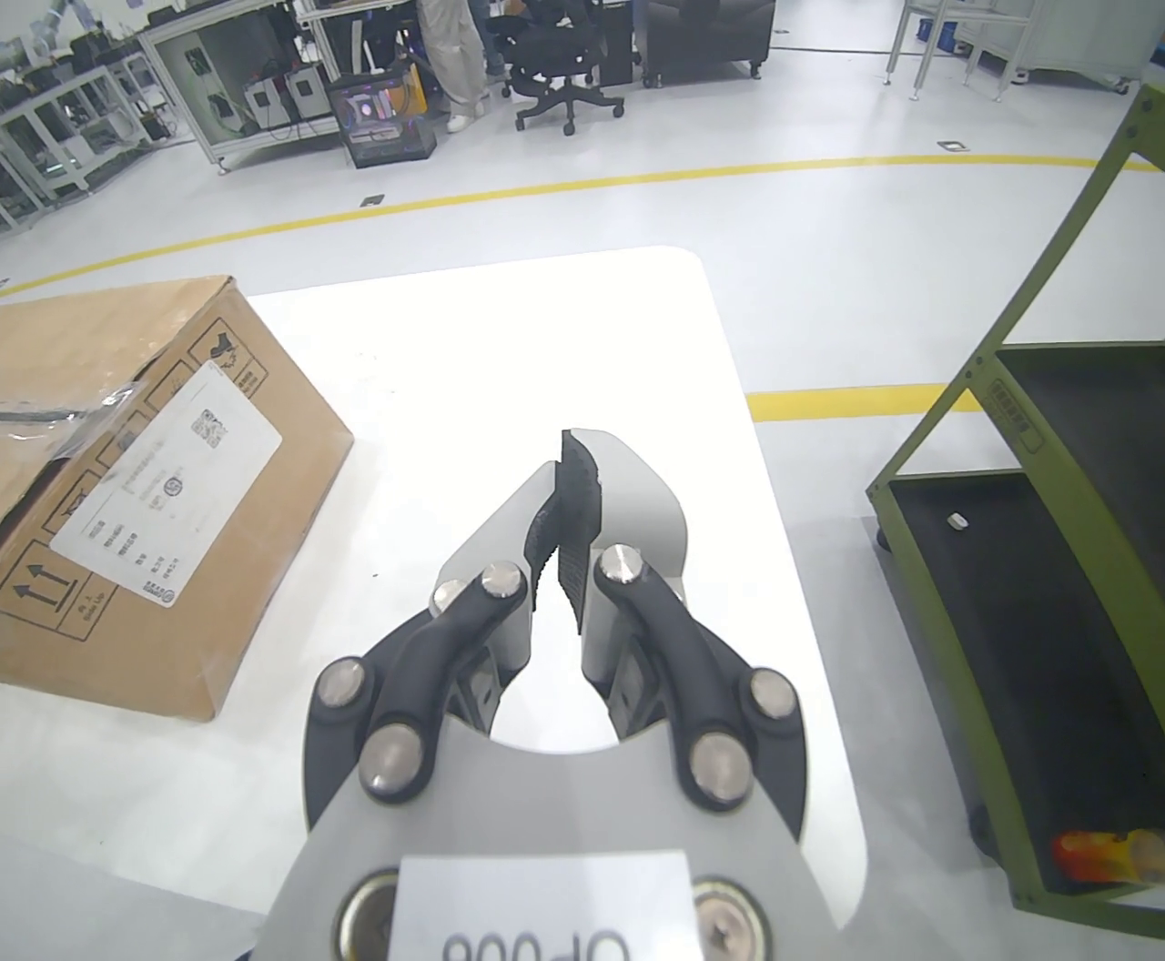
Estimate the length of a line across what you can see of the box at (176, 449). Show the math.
Actual size ≈ 27.0 cm
Edges: (176, 282), (176, 714)
Apparent size = 714 − 282 = 432 px
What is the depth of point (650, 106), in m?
2.402
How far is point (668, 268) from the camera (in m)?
0.471
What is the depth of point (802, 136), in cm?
197.2
